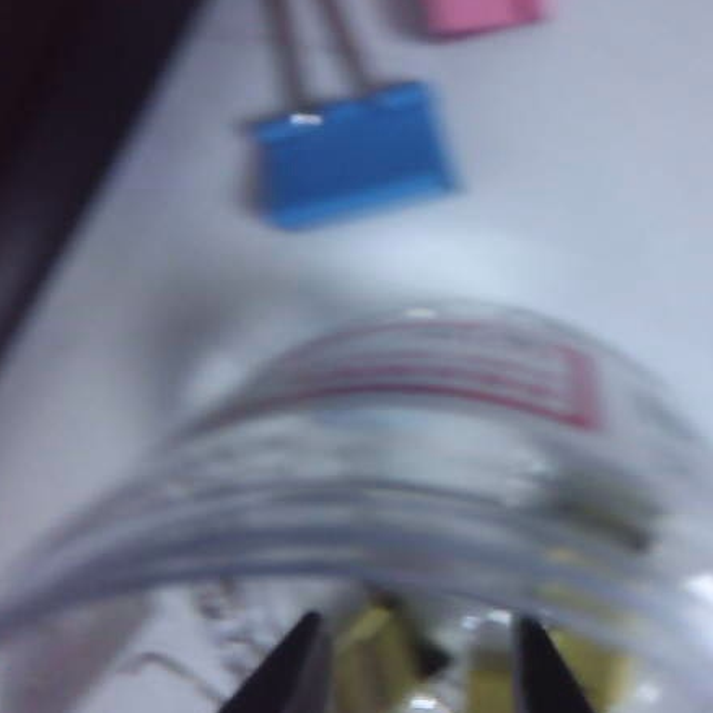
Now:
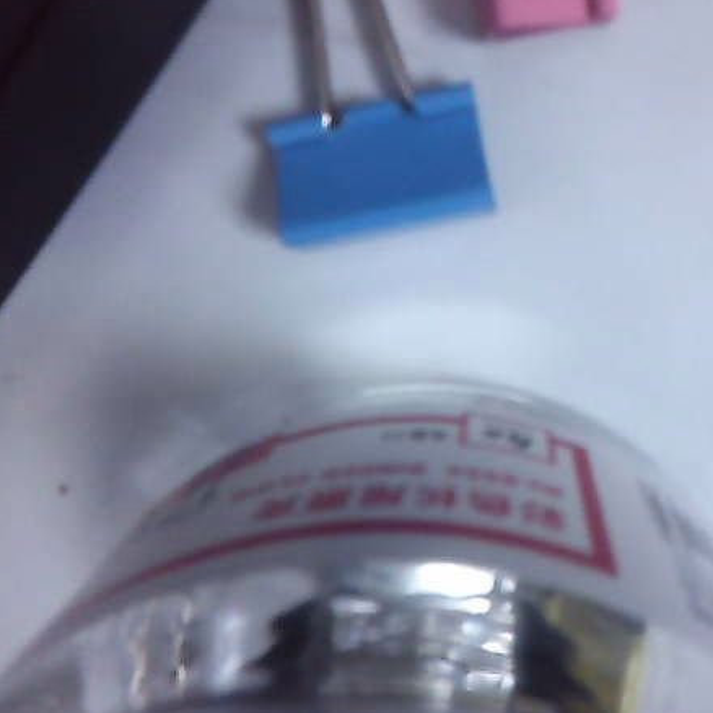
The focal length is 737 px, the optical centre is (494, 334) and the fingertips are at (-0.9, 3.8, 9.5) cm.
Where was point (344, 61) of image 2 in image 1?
[317, 67]
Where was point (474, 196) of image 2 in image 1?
[435, 179]
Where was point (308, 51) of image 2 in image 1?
[286, 61]
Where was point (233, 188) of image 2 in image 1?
[232, 180]
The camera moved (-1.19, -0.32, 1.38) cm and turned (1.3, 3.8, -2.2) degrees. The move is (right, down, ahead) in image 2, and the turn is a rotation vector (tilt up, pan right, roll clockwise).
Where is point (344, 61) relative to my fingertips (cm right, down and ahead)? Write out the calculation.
Match in image 1: (317, 67)
Lens distortion: small
With the camera's turn undone = (317, 67) rotated by (-1.3, -3.8, 2.2) degrees = (276, 74)
Disparity in x = 276 − 344 = -68 px
Pixels from centre = 276 − 494 = -218 px
Depth = (focal length × move right − pixels from centre × move ahead) ÷ disparity = (737 × (-1.19) − (-218) × 1.38) ÷ (-68) = (-877.03 − (-300.84)) ÷ (-68) = -576.19 ÷ (-68) = 8.5 cm
Right of the camera = (x − centre x) × depth ÷ focal length = (344 − 494) × 8.5 ÷ 737 = -1.7 cm
Down from the camera = (y − centre y) × depth ÷ focal length = (61 − 334) × 8.5 ÷ 737 = -3.1 cm
Offset = (right, down, depth) − fingertips = (-1.7, -3.1, 8.5) − (-0.9, 3.8, 9.5) = (-0.8, -6.9, -1.0) cm
Between the fingers? no
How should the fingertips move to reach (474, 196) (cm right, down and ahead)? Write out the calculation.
Match in image 1: (435, 179)
Lens distortion: small
With the camera's turn undone = (435, 179) rotated by (-1.3, -3.8, 2.2) degrees = (392, 192)
Disparity in x = 392 − 474 = -82 px
Pixels from centre = 392 − 494 = -102 px
Depth = (focal length × move right − pixels from centre × move ahead) ÷ disparity = (737 × (-1.19) − (-102) × 1.38) ÷ (-82) = (-877.03 − (-140.76)) ÷ (-82) = -736.27 ÷ (-82) = 9.0 cm
Right of the camera = (x − centre x) × depth ÷ focal length = (474 − 494) × 9.0 ÷ 737 = -0.2 cm
Down from the camera = (y − centre y) × depth ÷ focal length = (196 − 334) × 9.0 ÷ 737 = -1.7 cm
Offset = (right, down, depth) − fingertips = (-0.2, -1.7, 9.0) − (-0.9, 3.8, 9.5) = (0.7, -5.5, -0.5) cm
Between the fingers? no
